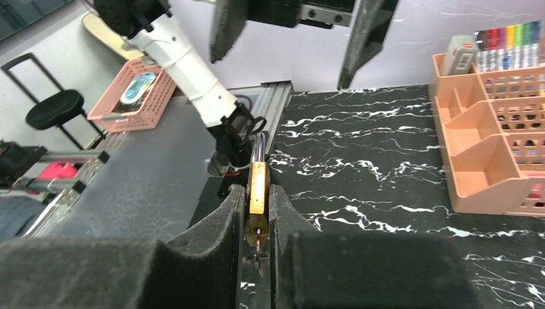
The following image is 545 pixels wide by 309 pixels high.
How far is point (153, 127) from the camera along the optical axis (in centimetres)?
85.1

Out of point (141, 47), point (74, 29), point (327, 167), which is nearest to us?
point (141, 47)

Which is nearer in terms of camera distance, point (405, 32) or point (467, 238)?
point (467, 238)

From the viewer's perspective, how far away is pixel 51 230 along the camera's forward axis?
67.6 centimetres

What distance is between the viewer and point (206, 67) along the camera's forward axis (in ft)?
1.630

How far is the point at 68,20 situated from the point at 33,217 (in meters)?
1.965

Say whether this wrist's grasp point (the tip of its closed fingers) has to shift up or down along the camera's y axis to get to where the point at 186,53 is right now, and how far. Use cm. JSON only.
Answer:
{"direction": "up", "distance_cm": 19.0}

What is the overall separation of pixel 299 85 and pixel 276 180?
0.343m

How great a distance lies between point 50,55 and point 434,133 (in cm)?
245.6

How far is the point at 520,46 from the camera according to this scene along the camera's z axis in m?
0.513

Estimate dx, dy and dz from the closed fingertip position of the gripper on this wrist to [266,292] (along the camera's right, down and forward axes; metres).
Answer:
(-0.002, 0.193, 0.283)

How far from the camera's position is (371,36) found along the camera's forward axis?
18.0cm

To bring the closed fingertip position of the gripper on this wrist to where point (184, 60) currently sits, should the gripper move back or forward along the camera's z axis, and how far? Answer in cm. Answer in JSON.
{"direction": "forward", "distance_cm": 31.4}

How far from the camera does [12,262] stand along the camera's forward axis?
31 mm

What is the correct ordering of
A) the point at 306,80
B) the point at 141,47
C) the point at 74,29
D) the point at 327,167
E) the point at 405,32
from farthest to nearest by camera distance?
the point at 74,29 → the point at 306,80 → the point at 405,32 → the point at 327,167 → the point at 141,47

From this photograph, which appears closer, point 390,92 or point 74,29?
point 390,92

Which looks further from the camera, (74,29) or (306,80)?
(74,29)

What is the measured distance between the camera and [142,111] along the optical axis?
0.806 meters

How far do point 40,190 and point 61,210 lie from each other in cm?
13.8

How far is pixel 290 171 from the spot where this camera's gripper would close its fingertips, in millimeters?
439

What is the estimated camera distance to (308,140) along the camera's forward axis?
0.635m

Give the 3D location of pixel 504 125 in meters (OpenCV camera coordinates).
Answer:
(0.411, -0.056, 0.490)

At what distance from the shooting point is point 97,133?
219.9 cm

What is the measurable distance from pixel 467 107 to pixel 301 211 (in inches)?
15.07

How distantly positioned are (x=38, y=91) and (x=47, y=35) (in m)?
0.463

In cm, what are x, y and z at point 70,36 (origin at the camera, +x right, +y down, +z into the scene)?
(-153.3, -91.4, 208.4)

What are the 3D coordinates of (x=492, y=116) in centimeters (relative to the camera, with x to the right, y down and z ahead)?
(34.9, -6.4, 43.8)
